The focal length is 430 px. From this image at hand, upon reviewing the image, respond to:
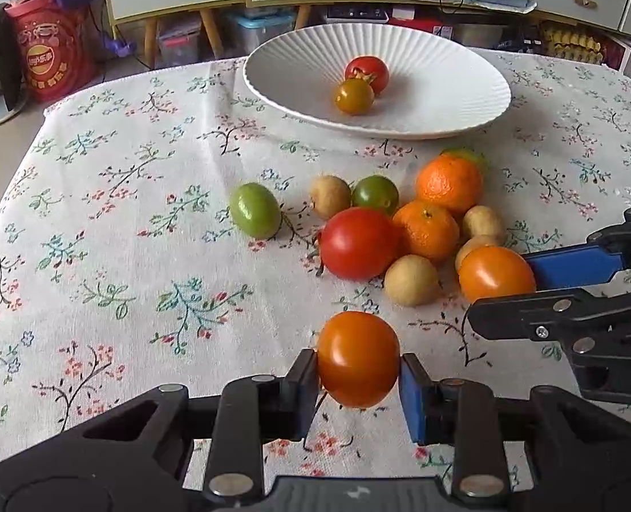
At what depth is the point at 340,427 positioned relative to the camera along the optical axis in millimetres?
168

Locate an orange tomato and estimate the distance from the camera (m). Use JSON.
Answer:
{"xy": [358, 358], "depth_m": 0.138}

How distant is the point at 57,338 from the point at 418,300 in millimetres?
189

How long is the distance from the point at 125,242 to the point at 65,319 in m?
0.061

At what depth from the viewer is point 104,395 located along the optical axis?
0.175m

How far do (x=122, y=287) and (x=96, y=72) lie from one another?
4.062 ft

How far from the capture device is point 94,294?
21.2 cm

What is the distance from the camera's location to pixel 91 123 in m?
0.334

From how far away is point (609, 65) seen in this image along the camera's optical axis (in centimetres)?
131.4

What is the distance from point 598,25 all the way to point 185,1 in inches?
55.63

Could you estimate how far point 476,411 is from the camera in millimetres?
83

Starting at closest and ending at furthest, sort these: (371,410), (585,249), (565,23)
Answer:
1. (585,249)
2. (371,410)
3. (565,23)

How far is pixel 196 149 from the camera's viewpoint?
297mm

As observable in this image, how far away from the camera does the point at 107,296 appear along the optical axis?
211 mm

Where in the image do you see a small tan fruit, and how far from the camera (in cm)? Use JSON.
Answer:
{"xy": [412, 280], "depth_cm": 19.7}

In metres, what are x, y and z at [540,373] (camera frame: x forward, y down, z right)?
(0.179, 0.057, 0.107)

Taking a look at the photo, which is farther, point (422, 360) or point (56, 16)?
point (56, 16)

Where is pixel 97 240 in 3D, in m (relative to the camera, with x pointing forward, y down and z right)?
(0.240, -0.010, -0.136)

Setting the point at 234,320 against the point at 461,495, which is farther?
the point at 234,320
